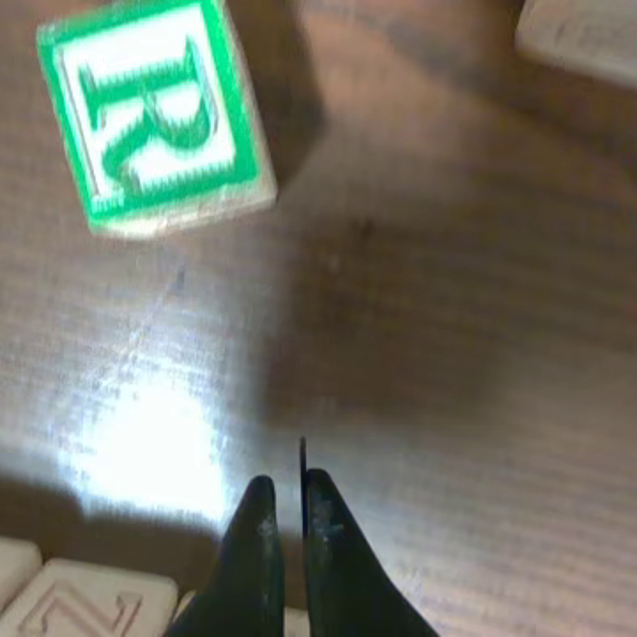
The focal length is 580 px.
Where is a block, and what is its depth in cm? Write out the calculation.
Position in the image: (142, 61)
Opposite edges: (65, 139), (249, 89)
Size in pixels = √((249 - 65)² + (139 - 89)²) = 191 px
Actual size ≈ 2.8 cm
Depth = focal length × actual size / size in pixels = 580 × 2.8 / 191 = 8.5 cm
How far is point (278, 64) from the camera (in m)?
0.11
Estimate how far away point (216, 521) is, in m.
0.12
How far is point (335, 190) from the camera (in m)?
0.11
